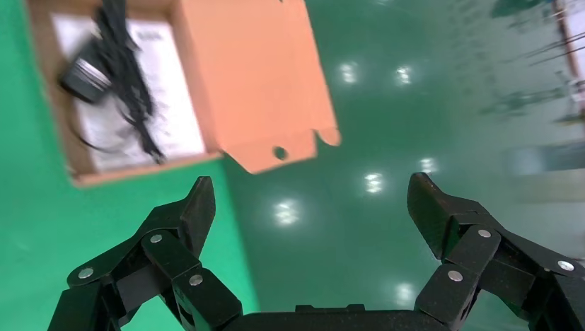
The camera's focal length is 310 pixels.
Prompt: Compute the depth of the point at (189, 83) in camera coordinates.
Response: It's about 46.1 centimetres away.

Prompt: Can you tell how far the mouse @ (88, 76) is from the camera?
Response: Its depth is about 37.5 centimetres.

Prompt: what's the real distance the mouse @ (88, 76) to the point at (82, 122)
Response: It's about 5.6 centimetres.

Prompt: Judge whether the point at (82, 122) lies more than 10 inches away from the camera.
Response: yes

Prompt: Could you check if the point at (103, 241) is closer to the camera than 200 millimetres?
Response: no

